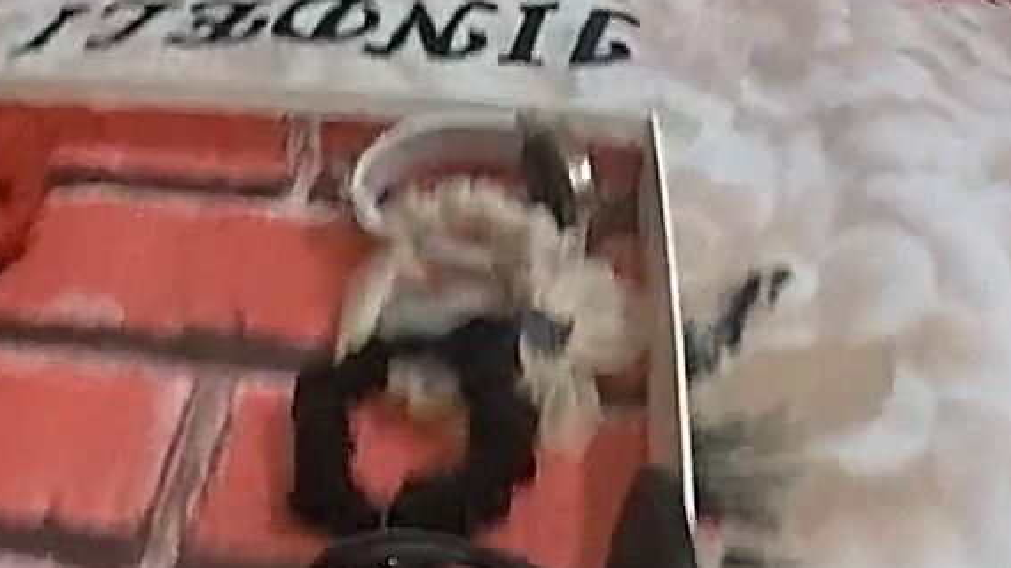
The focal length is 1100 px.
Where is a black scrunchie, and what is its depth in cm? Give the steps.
Location: (465, 499)
Edge pixels: (294, 429), (538, 425)
Apparent size = √((538 - 294)² + (429 - 425)²) = 244 px
Real size ≈ 6.1 cm
Distance from the camera = focal length · real size / apparent size = 1100 · 6.1 / 244 = 27.5 cm
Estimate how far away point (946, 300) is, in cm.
32.4
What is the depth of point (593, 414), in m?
0.294
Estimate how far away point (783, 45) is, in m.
0.456
